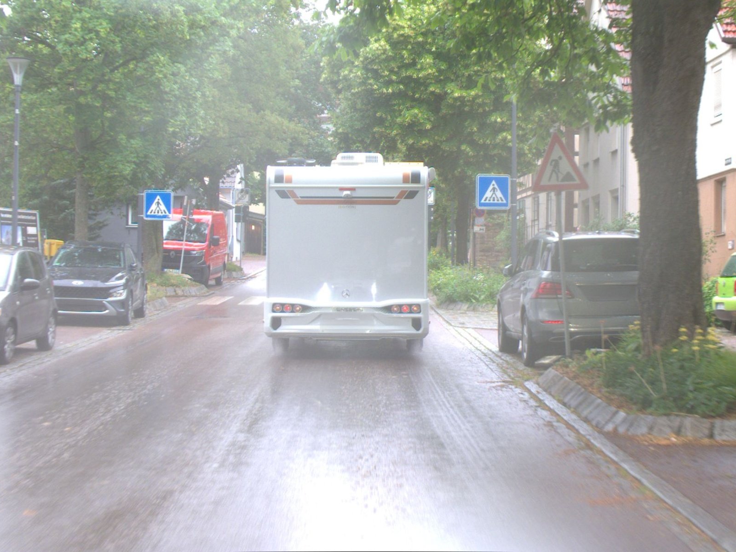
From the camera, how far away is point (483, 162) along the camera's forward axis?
46.3m

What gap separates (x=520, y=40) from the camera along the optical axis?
19.8m

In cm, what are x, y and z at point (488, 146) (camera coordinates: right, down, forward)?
(354, -379, 4629)

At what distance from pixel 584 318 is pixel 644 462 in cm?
837

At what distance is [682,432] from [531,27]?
748cm

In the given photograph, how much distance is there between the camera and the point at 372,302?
2096 centimetres

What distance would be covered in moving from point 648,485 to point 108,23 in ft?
77.4

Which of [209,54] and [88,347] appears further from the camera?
[209,54]

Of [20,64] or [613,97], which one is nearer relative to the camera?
[613,97]

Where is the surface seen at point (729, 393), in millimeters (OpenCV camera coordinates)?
(2950, 956, 12859)

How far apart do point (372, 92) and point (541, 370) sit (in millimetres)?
29112

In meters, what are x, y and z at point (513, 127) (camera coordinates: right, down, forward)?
(4.23, -4.31, 45.98)

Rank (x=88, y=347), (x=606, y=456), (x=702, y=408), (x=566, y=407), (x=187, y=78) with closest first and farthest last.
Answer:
(x=606, y=456), (x=702, y=408), (x=566, y=407), (x=88, y=347), (x=187, y=78)

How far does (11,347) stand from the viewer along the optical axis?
20.2 metres

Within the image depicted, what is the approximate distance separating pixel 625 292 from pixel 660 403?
6.60m

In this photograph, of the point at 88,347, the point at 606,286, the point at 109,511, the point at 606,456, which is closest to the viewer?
the point at 109,511

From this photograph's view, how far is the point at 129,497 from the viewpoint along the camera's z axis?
9.66 metres

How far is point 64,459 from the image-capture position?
11477 mm

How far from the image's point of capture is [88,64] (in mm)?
32015

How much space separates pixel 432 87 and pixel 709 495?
37283mm

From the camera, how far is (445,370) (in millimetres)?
20858

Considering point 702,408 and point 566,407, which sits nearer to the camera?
point 702,408

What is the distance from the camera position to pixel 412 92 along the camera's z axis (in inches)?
1848
